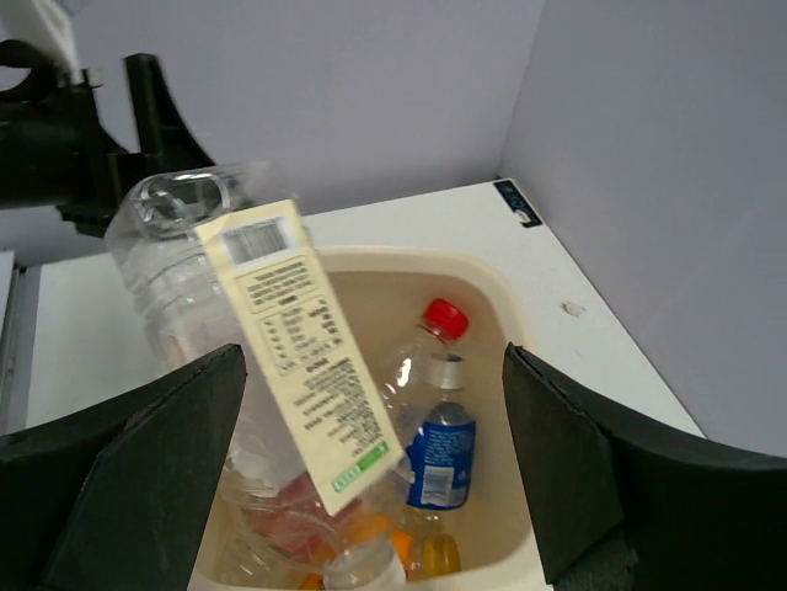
The red-cap bottle at pixel (443, 323) has a width of 2.1cm.
By my estimate, the red-cap bottle at pixel (443, 323) is 32.6cm from the camera.
Taking its longest dimension, the red-cap bottle at pixel (443, 323) measures about 3.1cm.
The image puts the blue-label bottle at pixel (440, 450) at a depth of 35.7cm.
